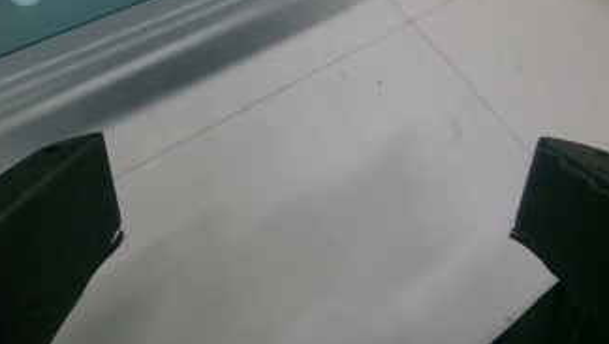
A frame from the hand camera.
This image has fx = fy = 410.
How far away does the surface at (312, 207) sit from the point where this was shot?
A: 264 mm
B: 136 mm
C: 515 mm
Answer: B
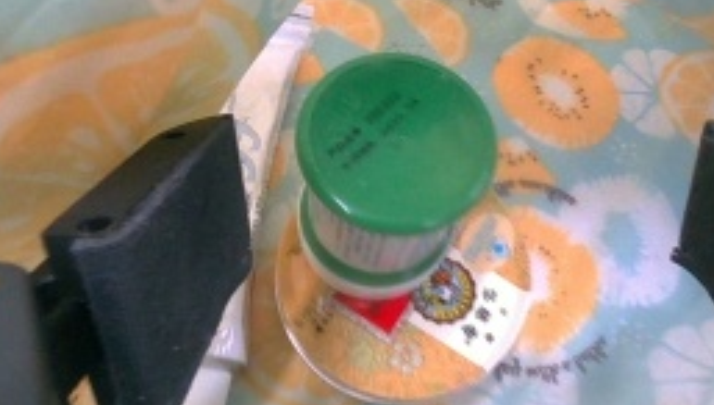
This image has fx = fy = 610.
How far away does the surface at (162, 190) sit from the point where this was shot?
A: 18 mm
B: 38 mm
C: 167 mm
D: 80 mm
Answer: D
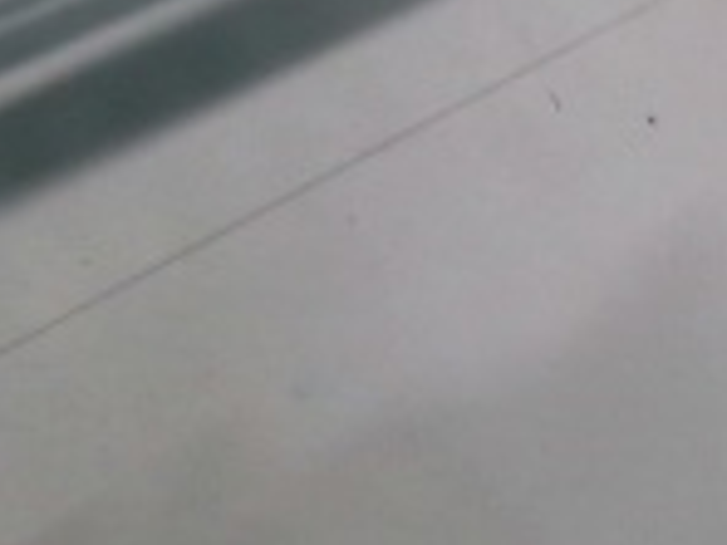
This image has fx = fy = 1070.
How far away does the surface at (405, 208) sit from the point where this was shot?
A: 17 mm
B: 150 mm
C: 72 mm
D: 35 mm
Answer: B
